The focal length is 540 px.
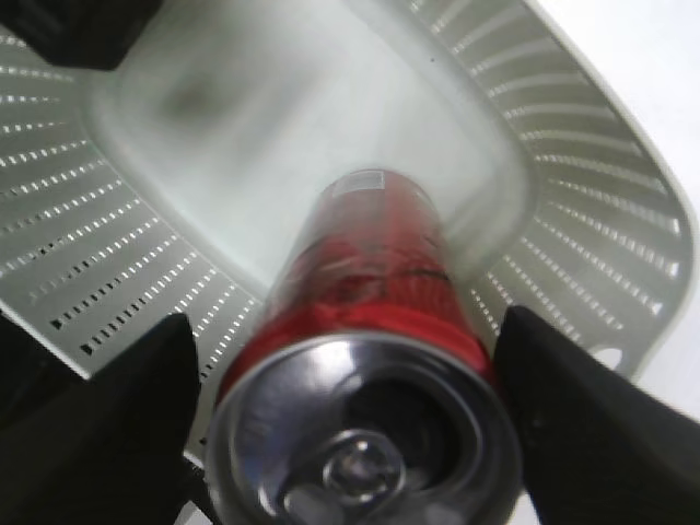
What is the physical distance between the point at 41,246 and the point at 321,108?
0.388 ft

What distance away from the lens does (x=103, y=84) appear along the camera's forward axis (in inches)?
9.00

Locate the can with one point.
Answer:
(372, 264)

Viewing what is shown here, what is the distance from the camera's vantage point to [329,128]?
23.1cm

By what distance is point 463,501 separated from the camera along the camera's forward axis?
90mm

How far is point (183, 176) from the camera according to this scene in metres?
0.243

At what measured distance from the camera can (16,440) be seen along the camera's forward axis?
7.2 centimetres

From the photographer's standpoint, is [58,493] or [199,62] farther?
[199,62]

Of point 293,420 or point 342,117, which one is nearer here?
point 293,420

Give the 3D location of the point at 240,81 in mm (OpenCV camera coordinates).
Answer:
(-47, -68, 227)

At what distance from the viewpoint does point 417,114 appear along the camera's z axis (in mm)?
229

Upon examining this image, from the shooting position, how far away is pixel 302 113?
23.0cm

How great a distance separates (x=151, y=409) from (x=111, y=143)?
0.176 meters

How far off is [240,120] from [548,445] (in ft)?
0.601

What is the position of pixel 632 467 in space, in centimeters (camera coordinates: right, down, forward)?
(3.6, 2.9, 7.0)

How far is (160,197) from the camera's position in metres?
0.244

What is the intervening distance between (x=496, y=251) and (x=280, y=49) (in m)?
0.128

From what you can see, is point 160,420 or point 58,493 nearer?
point 58,493
